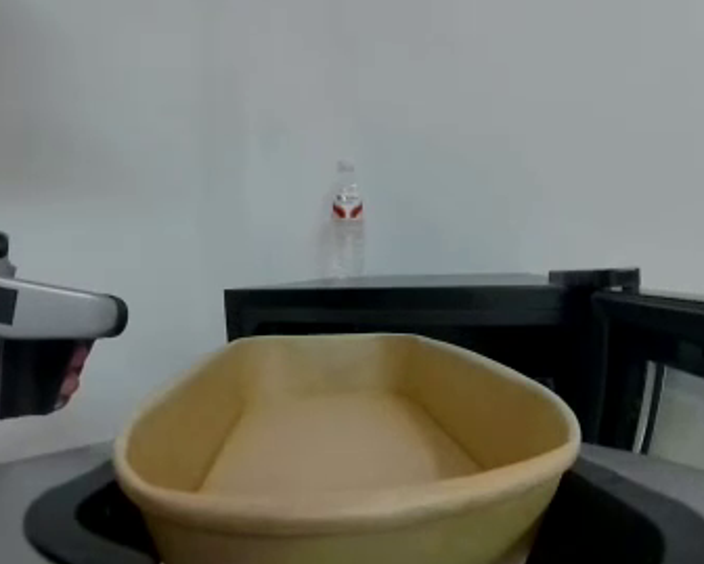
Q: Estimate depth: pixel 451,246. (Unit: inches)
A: The camera is 23.2 inches from pixel 451,246.
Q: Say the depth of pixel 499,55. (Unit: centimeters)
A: The depth is 52.2 centimeters.
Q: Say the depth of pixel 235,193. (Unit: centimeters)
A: About 73.5 centimeters.
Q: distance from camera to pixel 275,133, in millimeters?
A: Around 690 millimeters.
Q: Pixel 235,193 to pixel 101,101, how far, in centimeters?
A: They're about 35.4 centimeters apart.
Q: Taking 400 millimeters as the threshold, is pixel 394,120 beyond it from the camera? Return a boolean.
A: true
